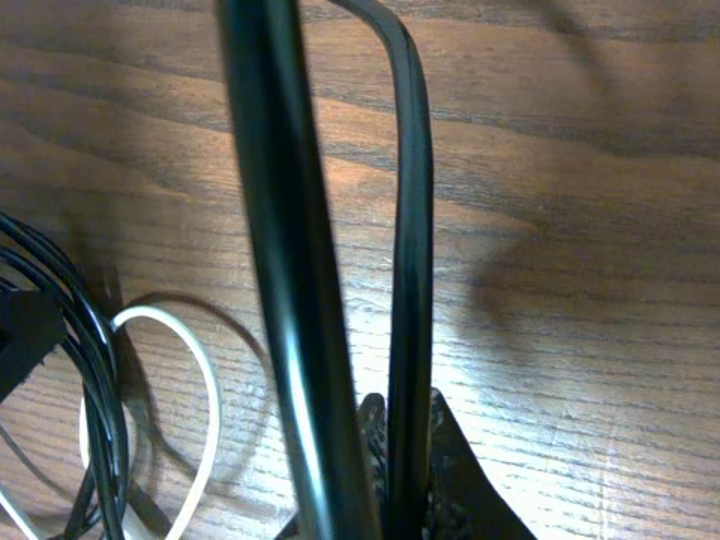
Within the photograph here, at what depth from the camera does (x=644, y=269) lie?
110 mm

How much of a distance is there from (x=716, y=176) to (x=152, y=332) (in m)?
0.161

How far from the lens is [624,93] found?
0.108 metres

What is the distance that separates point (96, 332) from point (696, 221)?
6.80 inches

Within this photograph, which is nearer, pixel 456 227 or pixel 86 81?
pixel 456 227

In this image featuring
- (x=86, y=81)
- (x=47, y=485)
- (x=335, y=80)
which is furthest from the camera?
(x=47, y=485)

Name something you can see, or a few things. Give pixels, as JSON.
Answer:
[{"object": "white cable", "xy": [201, 360]}, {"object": "thick black cord", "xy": [276, 225]}, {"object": "black cable", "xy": [411, 225]}]

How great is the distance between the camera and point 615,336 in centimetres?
11.4

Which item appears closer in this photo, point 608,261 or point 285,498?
point 608,261

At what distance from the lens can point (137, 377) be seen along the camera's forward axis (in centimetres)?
16.2

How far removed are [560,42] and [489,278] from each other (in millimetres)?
59

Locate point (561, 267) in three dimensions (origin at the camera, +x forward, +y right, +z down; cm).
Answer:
(11.6, 5.0, -0.1)

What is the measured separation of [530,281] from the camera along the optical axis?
0.391 feet

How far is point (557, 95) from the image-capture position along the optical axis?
113mm

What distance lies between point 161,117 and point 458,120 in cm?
9.0

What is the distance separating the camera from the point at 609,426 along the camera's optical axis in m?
0.116

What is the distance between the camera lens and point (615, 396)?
11.5cm

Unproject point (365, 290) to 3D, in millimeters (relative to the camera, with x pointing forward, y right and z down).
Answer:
(134, 2, 6)
